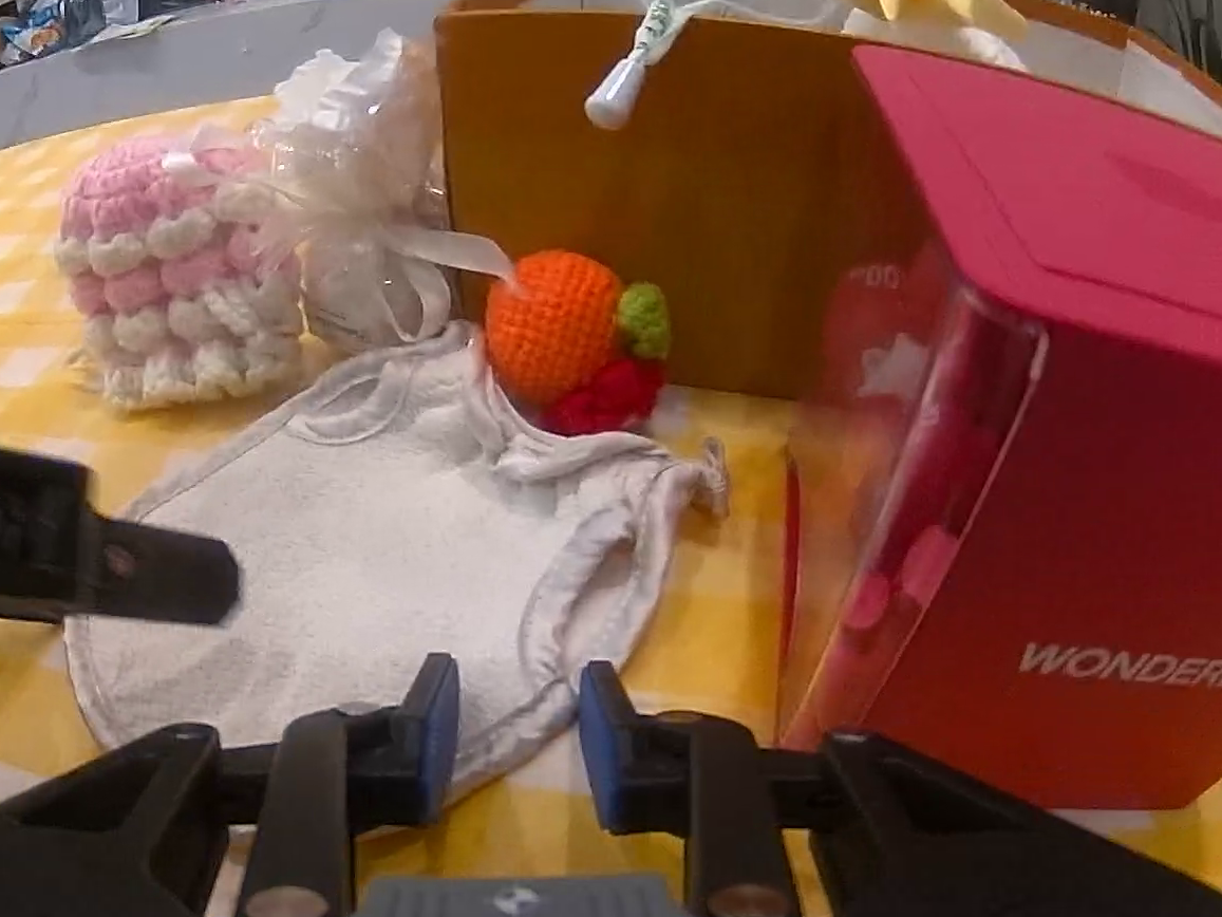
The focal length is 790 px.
- Would the white terry bib get closer to the centre if the camera's view shifted left?
- Yes.
- Hit the red Wonderlab box at (1082, 520) sideways toward the farthest side edge of the frame. Which way is that, left or right?
- Left.
- Seen through the front of a slide of this image, which side holds the white terry bib, left or right?
- Left.
